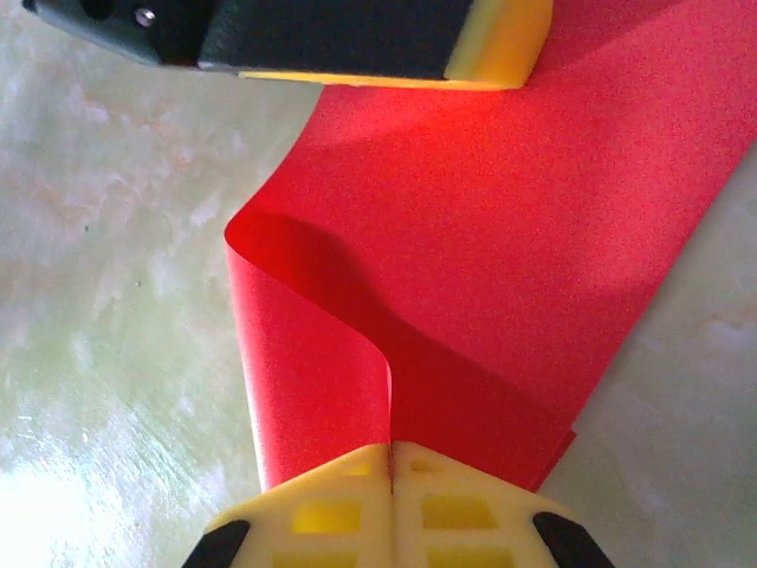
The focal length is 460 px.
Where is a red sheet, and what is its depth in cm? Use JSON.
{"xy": [468, 243], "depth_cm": 10.4}
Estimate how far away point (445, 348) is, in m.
0.103
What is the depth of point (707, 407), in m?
0.081
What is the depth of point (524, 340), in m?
0.096
